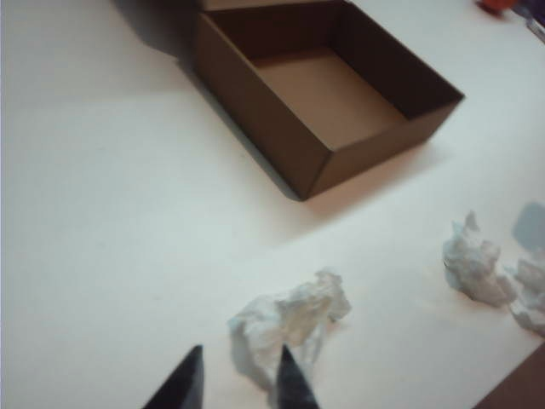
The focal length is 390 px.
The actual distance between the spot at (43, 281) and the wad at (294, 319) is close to 15.1 centimetres.
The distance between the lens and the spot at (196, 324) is 24.2 centimetres.
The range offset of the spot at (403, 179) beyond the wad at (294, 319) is 15.1 centimetres.
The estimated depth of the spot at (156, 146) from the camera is 31.8 centimetres.
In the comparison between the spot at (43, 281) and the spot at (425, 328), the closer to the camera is the spot at (43, 281).
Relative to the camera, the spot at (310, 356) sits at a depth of 23.6 centimetres.
